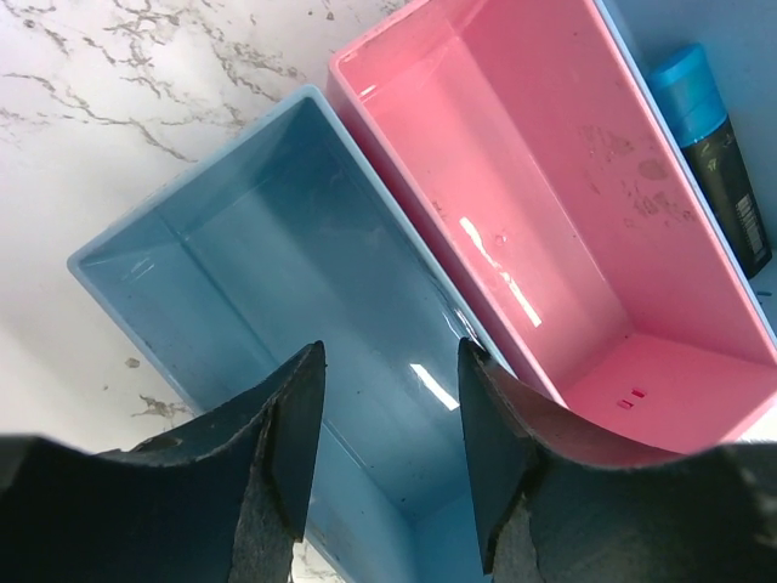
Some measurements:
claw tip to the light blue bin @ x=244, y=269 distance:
3 inches.
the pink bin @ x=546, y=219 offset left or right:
Right: 3 inches.
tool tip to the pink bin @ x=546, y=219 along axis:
3 inches.
